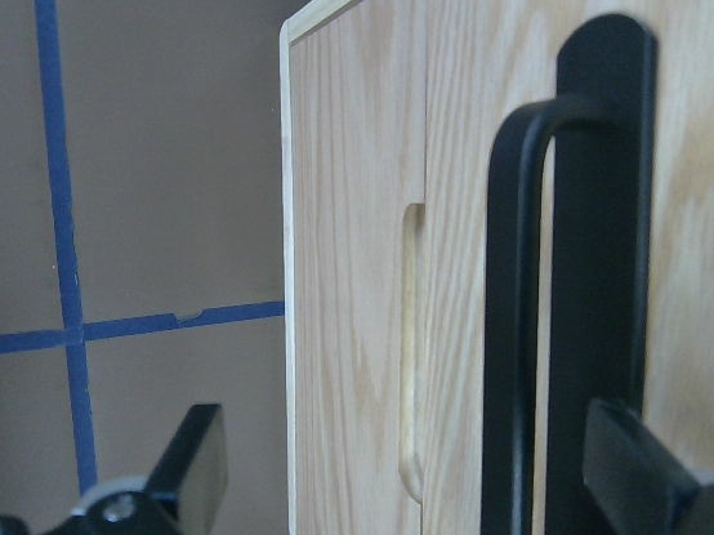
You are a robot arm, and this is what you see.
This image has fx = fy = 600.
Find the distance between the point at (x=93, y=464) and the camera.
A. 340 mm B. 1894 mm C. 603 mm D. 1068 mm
A
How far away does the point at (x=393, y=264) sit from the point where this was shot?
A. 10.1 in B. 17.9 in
A
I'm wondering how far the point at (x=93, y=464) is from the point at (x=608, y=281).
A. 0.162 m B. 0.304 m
B
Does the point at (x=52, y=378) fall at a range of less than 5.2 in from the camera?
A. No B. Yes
A
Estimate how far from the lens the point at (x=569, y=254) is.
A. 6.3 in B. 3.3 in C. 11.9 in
A
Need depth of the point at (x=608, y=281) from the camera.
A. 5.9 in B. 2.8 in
A
